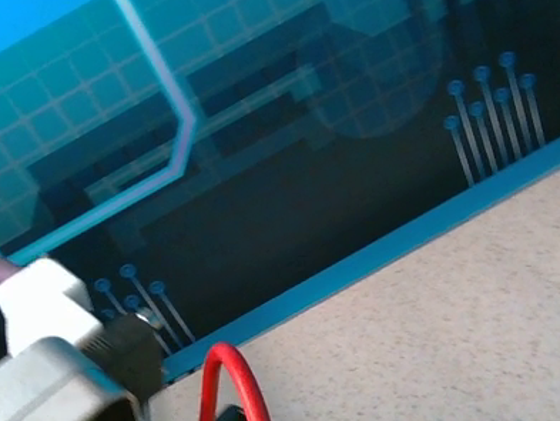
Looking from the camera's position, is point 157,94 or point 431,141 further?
point 431,141

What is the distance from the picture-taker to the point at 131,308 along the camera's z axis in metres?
0.695

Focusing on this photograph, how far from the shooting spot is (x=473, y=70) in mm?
707

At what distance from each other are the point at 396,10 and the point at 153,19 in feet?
0.898

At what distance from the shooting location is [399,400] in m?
0.491

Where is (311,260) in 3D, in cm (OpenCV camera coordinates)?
(4.1, 6.7, 73.8)

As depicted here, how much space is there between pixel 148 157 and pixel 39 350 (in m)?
0.557

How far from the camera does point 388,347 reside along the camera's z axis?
55.4 centimetres

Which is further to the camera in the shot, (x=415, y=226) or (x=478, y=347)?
(x=415, y=226)

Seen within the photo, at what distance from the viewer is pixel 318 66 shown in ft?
2.159

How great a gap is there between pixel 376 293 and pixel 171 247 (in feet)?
0.830

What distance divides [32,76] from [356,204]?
1.333ft

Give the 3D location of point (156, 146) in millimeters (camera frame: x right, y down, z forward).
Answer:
(-141, -72, 640)

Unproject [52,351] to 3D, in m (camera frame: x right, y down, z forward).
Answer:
(-0.043, 0.027, 0.102)

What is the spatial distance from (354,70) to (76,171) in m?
0.339

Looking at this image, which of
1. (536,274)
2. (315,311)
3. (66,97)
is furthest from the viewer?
(315,311)

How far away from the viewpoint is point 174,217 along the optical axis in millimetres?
671

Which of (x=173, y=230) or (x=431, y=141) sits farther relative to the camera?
(x=431, y=141)

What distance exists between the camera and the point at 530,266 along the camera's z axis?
56.7 centimetres

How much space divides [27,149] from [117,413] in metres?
0.570

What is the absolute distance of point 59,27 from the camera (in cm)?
57.8

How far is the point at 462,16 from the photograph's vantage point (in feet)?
2.234

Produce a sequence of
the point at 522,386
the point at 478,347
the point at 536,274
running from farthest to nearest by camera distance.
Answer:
the point at 536,274, the point at 478,347, the point at 522,386
